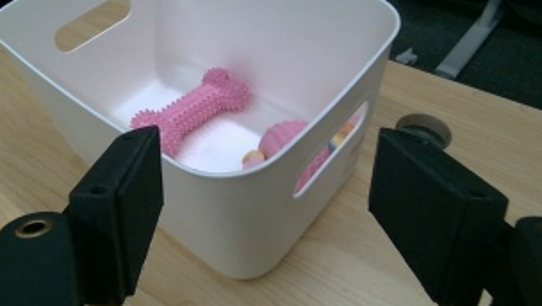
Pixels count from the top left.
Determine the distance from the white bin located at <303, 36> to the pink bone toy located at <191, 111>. About 12.6 centimetres.
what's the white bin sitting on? a light wood tabletop
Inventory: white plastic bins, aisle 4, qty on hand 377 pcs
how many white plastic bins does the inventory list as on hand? The inventory lists 377 pcs on hand.
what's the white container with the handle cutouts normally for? storing and carrying small items
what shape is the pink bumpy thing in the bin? bone shaped
